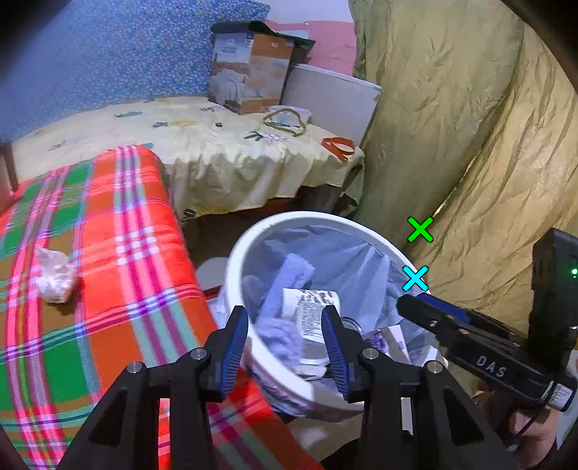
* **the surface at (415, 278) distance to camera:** 25 cm
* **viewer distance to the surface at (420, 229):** 85 cm
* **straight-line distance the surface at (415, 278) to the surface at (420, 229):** 74 cm
